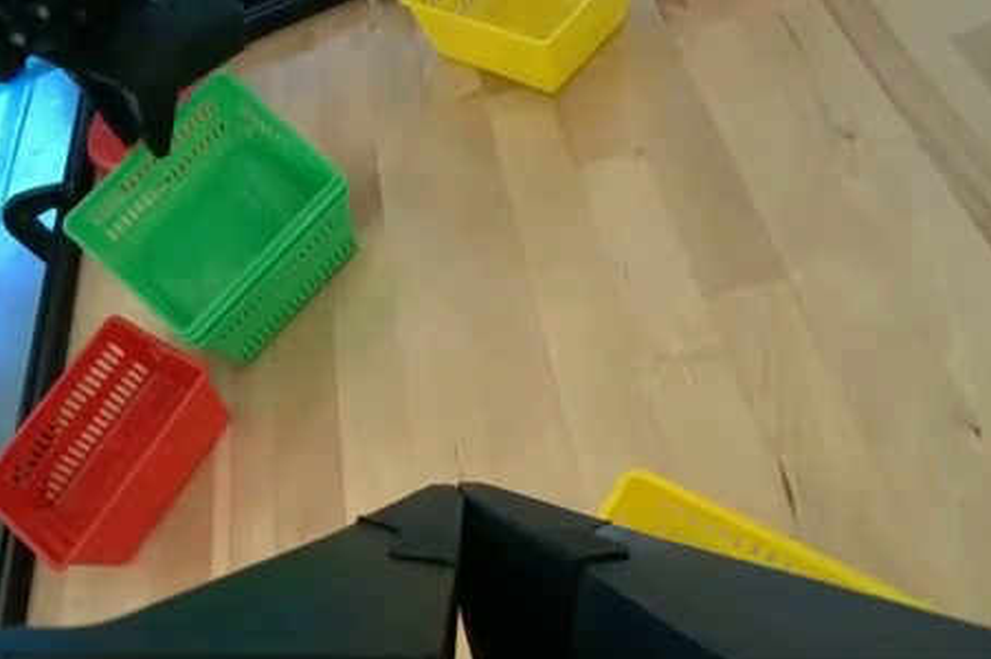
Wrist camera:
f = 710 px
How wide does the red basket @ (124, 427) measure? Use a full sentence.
The red basket @ (124, 427) measures 15.8 centimetres across.

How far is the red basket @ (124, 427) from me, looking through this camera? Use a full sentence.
The estimated depth of the red basket @ (124, 427) from the camera is 53.4 centimetres.

